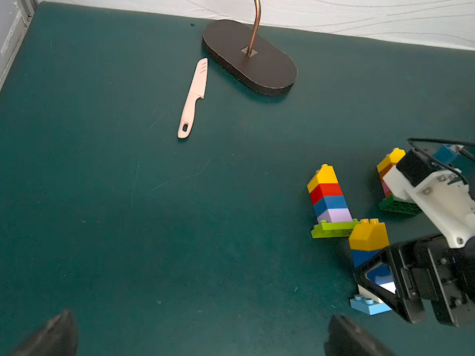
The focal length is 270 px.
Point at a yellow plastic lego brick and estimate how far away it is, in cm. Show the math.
Location: (368, 238)
Edges: (367, 220), (369, 250)
Size in pixels = √((369 - 367)² + (250 - 220)²) = 30 px
Actual size ≈ 3.5 cm
Depth = focal length × actual size / size in pixels = 270 × 3.5 / 30 = 31.5 cm
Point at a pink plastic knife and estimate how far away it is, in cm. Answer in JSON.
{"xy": [197, 90], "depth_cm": 48.5}
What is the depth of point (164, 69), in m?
0.508
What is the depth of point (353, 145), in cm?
46.9
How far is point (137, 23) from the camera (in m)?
0.565
